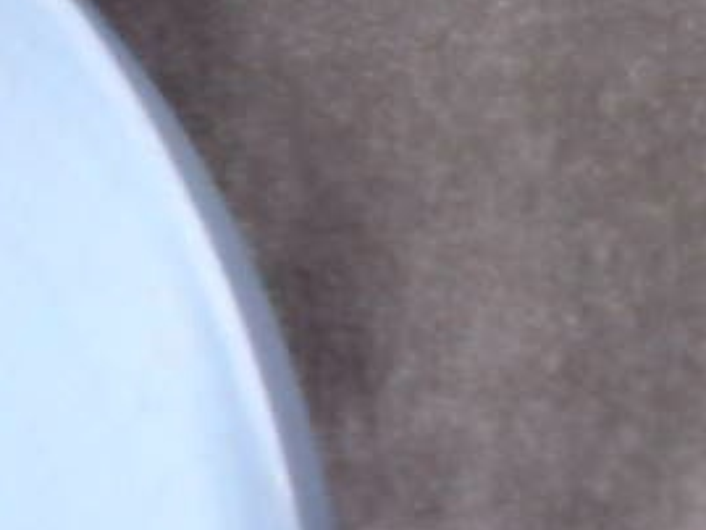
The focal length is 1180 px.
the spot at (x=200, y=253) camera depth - 11 centimeters.
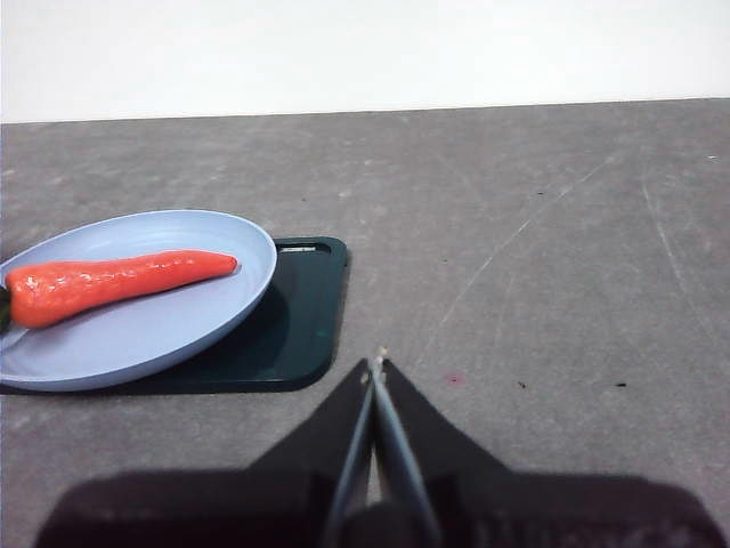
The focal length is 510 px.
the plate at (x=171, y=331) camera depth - 33 centimeters.
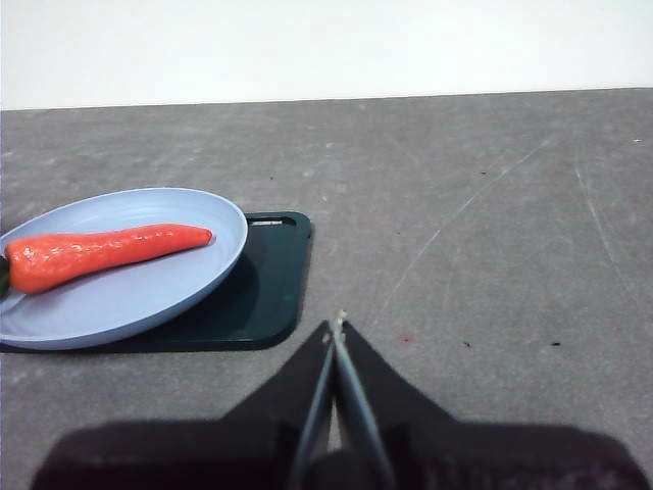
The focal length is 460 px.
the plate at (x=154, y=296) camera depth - 33 centimeters.
